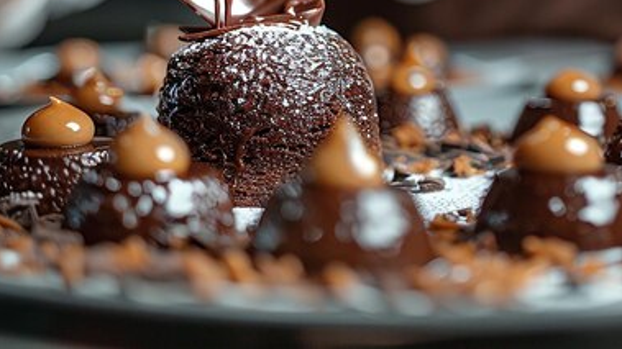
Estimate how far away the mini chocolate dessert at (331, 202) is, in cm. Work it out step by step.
Edge pixels: (251, 241), (430, 241)
Actual span ≈ 3.8 cm
Span in pixels = 430 - 251 = 179 px
Focal length ≈ 1430 px
Depth = focal length · actual span / span in pixels = 1430 · 3.8 / 179 = 30.4 cm
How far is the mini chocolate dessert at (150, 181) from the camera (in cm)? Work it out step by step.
Edge pixels: (64, 214), (234, 214)
Actual span ≈ 4.0 cm
Span in pixels = 234 - 64 = 170 px
Depth = focal length · actual span / span in pixels = 1430 · 4.0 / 170 = 33.6 cm
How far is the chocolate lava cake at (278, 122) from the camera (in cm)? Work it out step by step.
Edge pixels: (157, 115), (379, 115)
Actual span ≈ 6.4 cm
Span in pixels = 379 - 157 = 222 px
Depth = focal length · actual span / span in pixels = 1430 · 6.4 / 222 = 41.2 cm
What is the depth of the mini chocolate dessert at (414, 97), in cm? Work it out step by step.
Edge pixels: (378, 109), (455, 110)
Actual span ≈ 2.8 cm
Span in pixels = √((455 - 378)² + (110 - 109)²) = 77 px
Depth = focal length · actual span / span in pixels = 1430 · 2.8 / 77 = 52.0 cm
